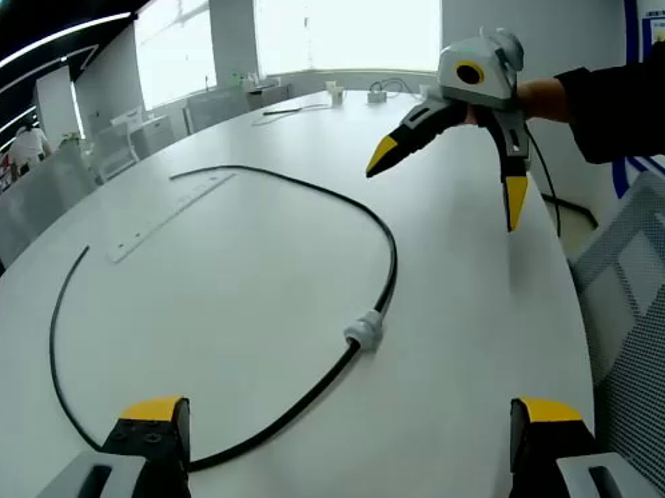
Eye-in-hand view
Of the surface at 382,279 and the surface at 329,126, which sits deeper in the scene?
The surface at 329,126.

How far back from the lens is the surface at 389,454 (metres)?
0.138 metres.

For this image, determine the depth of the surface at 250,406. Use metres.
0.171 metres.

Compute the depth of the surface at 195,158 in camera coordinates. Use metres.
0.748 metres.

